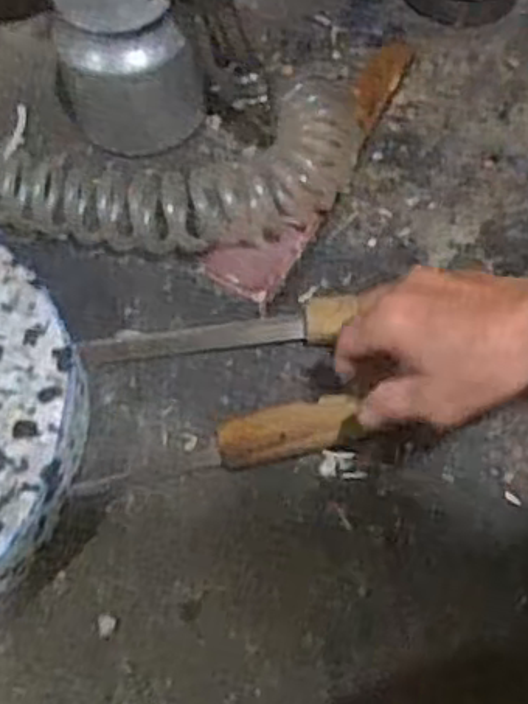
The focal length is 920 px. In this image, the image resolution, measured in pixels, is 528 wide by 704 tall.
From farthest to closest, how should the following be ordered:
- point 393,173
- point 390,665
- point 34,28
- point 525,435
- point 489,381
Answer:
point 34,28, point 393,173, point 525,435, point 390,665, point 489,381

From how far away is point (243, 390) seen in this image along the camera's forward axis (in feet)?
2.03

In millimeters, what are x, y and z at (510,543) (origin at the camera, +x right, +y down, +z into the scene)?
(150, 116, 555)

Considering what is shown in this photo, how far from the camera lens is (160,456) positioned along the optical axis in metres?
0.60

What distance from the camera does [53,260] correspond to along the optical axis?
0.67 m

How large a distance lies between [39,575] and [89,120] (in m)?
0.37

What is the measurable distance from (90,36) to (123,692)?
1.378ft

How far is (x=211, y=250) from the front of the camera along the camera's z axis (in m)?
0.65

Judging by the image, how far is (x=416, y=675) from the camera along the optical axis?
0.52 metres

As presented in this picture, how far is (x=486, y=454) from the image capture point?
0.58 meters

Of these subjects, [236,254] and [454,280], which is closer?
[454,280]

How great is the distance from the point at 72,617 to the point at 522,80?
0.53 m

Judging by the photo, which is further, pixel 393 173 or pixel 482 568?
pixel 393 173

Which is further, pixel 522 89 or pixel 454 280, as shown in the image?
pixel 522 89

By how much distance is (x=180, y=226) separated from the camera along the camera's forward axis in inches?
25.20

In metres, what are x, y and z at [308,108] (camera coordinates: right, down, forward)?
(0.031, -0.171, 0.639)

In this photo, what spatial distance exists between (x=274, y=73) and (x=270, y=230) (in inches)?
7.46

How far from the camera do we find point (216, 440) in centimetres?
59.5

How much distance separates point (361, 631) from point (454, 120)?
0.40 metres

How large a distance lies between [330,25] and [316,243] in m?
0.22

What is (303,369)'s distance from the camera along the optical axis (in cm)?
62.1

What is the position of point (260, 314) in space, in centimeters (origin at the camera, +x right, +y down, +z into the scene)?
(-0.2, -2.6, 63.8)

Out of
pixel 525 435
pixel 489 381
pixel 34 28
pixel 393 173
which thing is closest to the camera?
pixel 489 381
